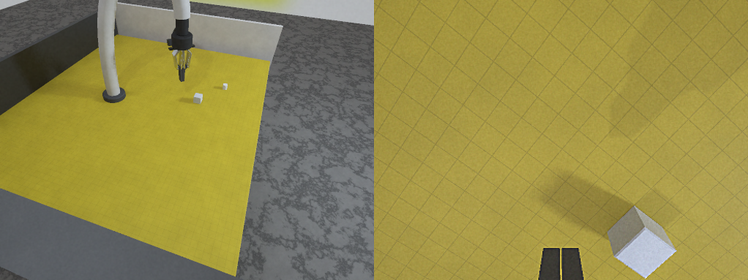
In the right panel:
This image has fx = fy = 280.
the block observed depth = 18.2 cm.
sideways alignment to the block = Right: 5.2 cm.
